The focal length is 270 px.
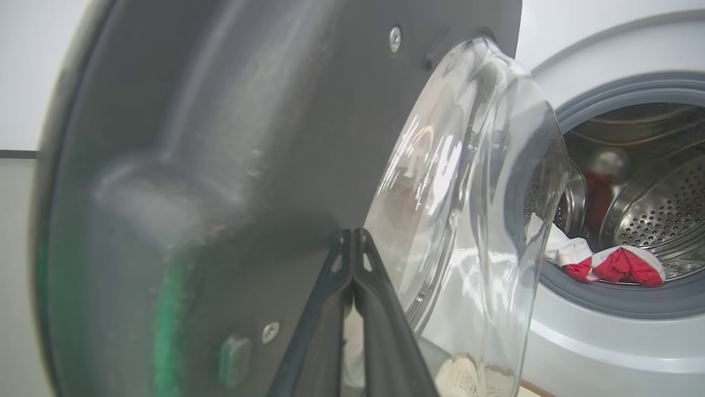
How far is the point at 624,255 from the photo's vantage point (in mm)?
407

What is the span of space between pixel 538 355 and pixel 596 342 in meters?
0.096

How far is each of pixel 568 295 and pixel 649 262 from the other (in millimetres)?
129

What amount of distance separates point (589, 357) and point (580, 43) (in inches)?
18.36

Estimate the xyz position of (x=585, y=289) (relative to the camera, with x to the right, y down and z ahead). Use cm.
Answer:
(36.3, 15.0, 40.2)

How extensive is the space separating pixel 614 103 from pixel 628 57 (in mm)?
52

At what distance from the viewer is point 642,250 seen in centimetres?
39.8

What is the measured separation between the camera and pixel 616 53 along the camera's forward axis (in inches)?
11.73

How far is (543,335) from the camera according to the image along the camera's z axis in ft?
1.480

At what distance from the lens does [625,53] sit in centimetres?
29.3

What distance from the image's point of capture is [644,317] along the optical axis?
0.363 m

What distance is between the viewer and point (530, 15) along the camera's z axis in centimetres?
32.3

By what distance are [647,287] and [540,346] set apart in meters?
0.187

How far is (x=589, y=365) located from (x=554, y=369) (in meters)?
0.056

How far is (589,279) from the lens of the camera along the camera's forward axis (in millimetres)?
408

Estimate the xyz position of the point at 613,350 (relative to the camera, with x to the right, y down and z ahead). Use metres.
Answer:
(0.407, 0.243, 0.391)

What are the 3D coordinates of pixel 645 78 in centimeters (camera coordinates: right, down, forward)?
(33.8, -13.1, 28.8)

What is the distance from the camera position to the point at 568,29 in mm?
308
